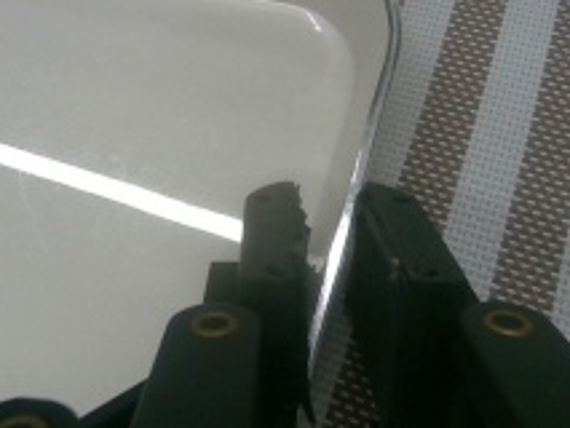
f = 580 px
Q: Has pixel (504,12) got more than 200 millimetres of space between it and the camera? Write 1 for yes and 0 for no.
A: 0
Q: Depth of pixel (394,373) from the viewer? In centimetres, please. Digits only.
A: 7.6
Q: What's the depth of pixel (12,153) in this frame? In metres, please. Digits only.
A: 0.120
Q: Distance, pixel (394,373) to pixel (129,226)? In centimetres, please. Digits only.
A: 5.7
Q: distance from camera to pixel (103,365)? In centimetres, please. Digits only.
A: 9.6
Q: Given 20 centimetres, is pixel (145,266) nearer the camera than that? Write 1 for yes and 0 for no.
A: 1
